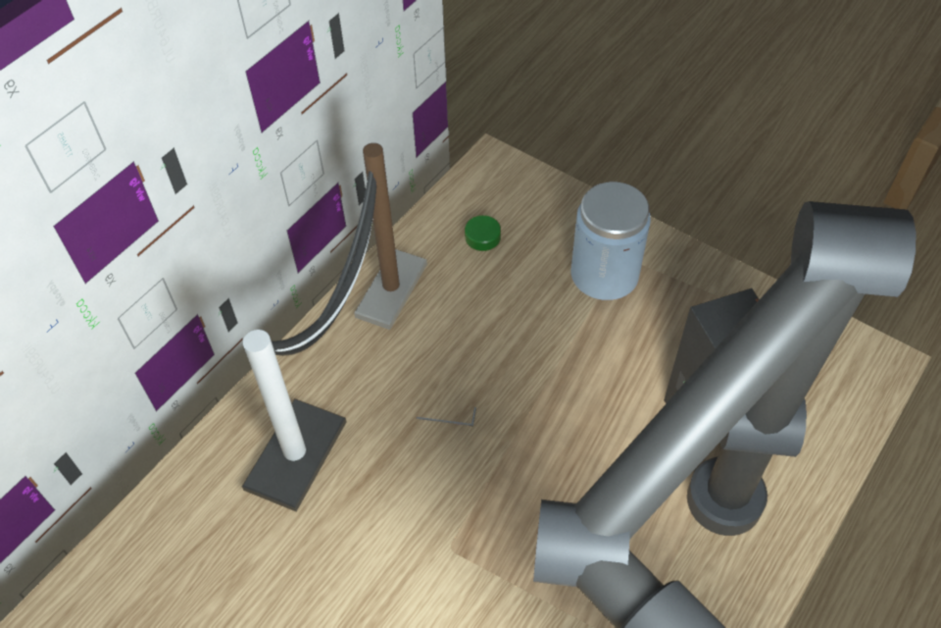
**Question:** Not the pixel distance, the real one: how far is the jar at (610, 240) from the cylinder at (482, 233), in cm? Roughly is fine. Leave out the unit.
**Answer:** 21

**Question:** Can you tell if the spot at pixel (635, 285) is closer to the camera than the spot at pixel (656, 209)? True or false?
**Answer:** true

**Question:** How far off is the jar at (610, 240) from whoever took this picture, in cm? Roughly is fine. Leave out the unit.
**Answer:** 119

**Question:** Does the camera see the cylinder at (482, 233) at a greater distance than the spot at pixel (90, 579)? True or false?
**Answer:** true

**Question:** Given 230 centimeters, is the spot at pixel (396, 301) nearer the camera than that? True or false?
**Answer:** true

**Question:** How far into the scene is the spot at pixel (351, 406), counting from the camera, in cm? Roughly is fine. Leave out the unit.
**Answer:** 121

**Question:** Which one is more in the foreground, the spot at pixel (576, 196) or the spot at pixel (286, 395)?
**Answer:** spot at pixel (286, 395)

**Question:** Checking: how far is the spot at pixel (286, 395) from the spot at pixel (90, 579), in cm? Roughly is fine. Leave out the unit.
**Answer:** 30

